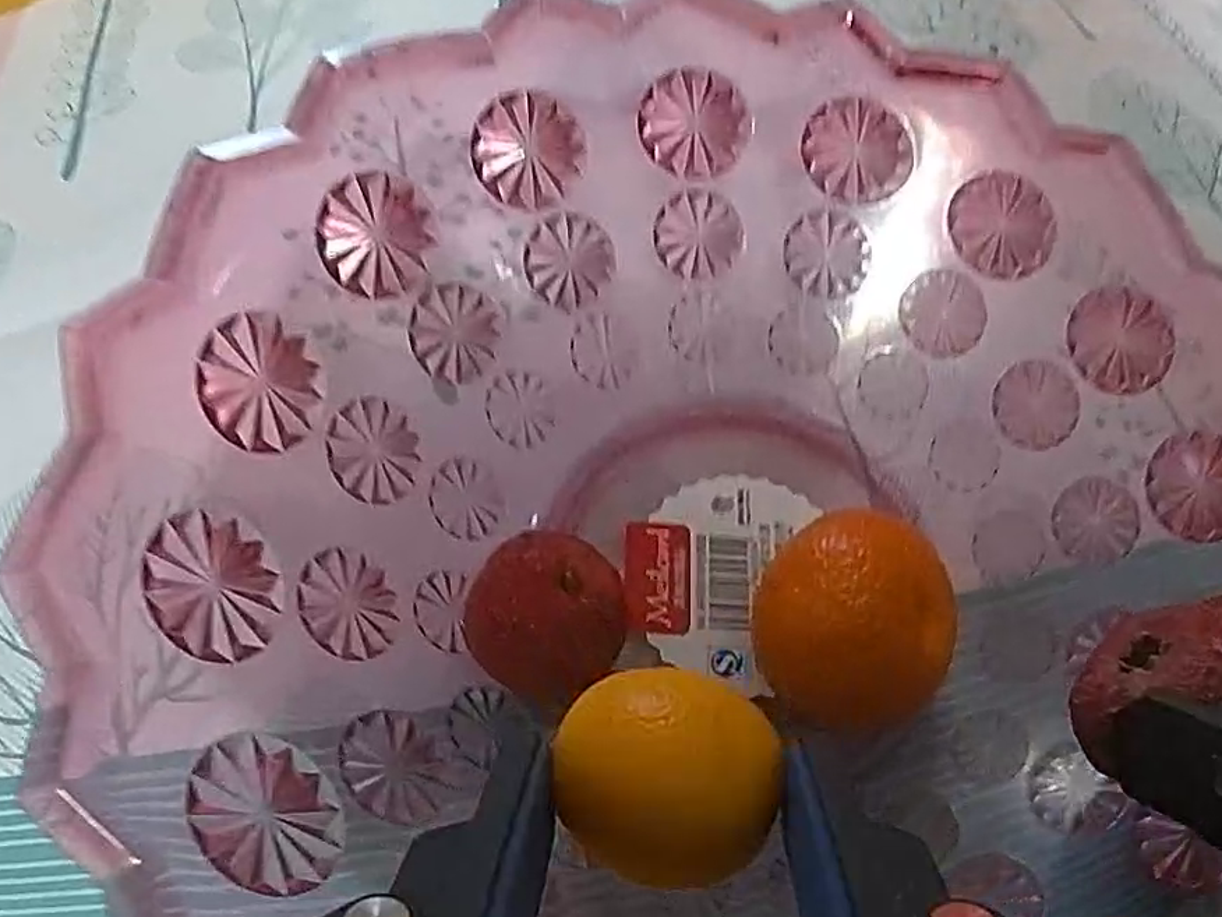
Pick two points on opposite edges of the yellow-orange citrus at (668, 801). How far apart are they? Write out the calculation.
Actual size ≈ 3.3 cm
Edge pixels: (668, 666), (668, 889)
Size in pixels = 889 − 666 = 223 px
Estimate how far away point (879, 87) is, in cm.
19.6
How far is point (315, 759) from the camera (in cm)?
14.4
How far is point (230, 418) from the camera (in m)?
0.153
